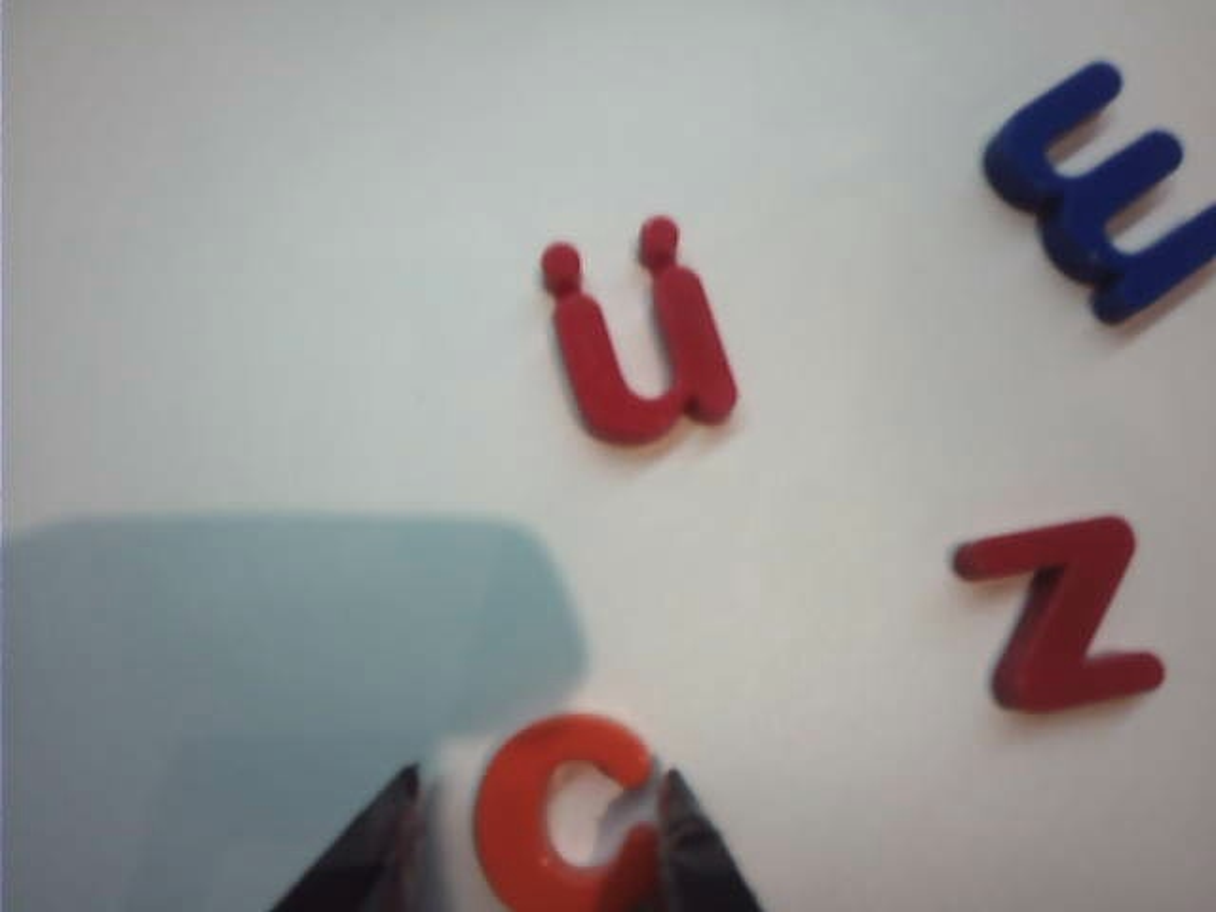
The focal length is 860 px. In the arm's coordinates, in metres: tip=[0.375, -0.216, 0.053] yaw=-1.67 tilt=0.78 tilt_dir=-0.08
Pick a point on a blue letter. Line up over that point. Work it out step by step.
Blue letter: at (1112, 190)
Going straight down, the gripper lands at: (549, 793)
Error right in the picture ≈ 0.076 m
Error up in the picture ≈ 0.083 m
Picture right, in the arm's axes = (cos(yaw), sin(yaw)) = (cos(-1.67), sin(-1.67)) = (-0.099, -0.995)
Picture up, in the arm's axes = (-sin(yaw), cos(yaw)) = (0.995, -0.099)
Move = error right * picture right + error up * picture up = 0.076 * (-0.099, -0.995) + 0.083 * (0.995, -0.099) = (0.075, -0.084) m
New position = tip + move = (0.375, -0.216) + (0.075, -0.084) = (0.450, -0.300) m
Length of the move = sqrt(0.075^2 + (-0.084)^2) = 0.113 m
Lined up to begin with (within 0.02 m)? 0.113 >= 0.02, so no
